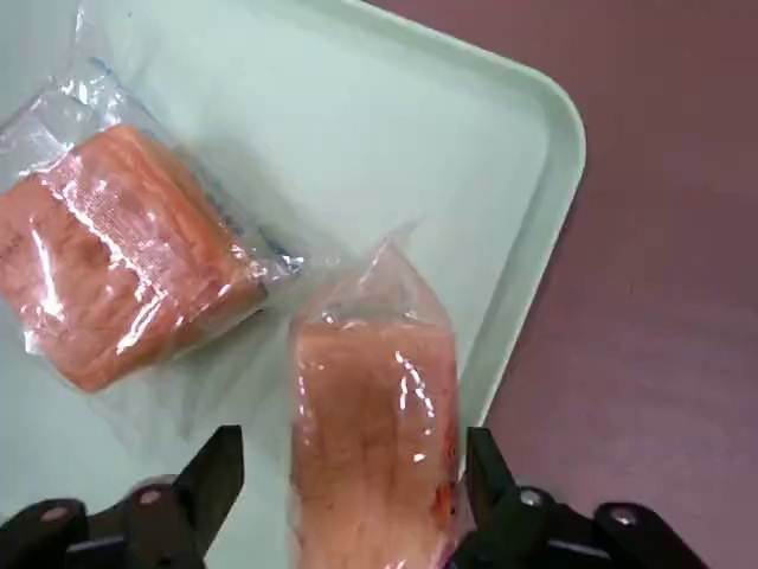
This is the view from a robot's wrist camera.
Is the tray @ <361, 115> still farther away than 4 centimeters along the line the tool tip is pointing? Return JSON.
Answer:
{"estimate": true}
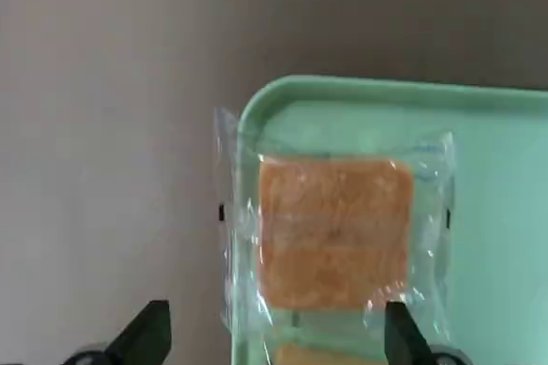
Is the tray @ <525, 246> still farther away than 10 centimeters along the line the tool tip is pointing? Return JSON.
Answer:
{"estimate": false}
